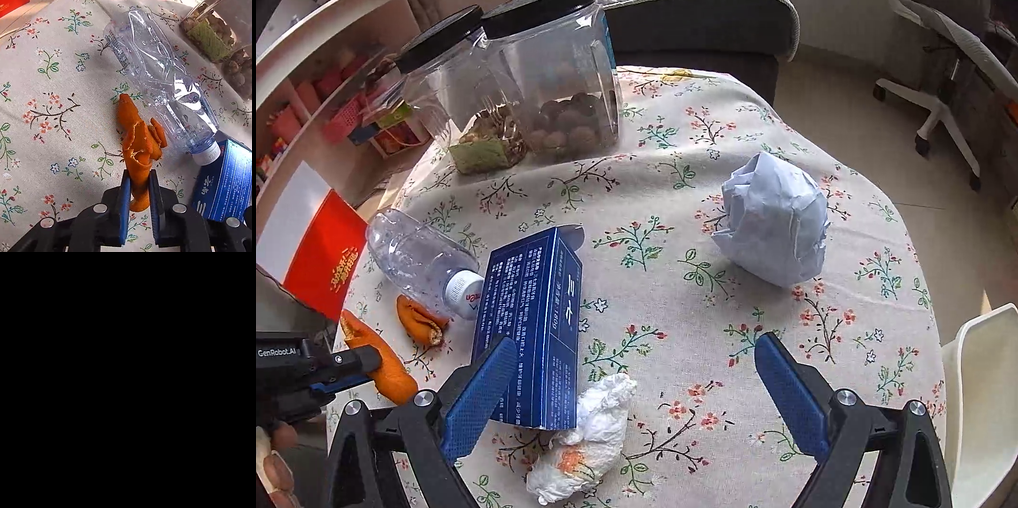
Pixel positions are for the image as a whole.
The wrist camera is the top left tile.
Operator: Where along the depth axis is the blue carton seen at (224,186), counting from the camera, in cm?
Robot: 15.9
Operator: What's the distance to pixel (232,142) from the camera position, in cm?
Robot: 18.0
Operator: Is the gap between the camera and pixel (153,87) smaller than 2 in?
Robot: no
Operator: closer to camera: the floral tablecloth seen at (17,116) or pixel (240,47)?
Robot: floral tablecloth seen at (17,116)
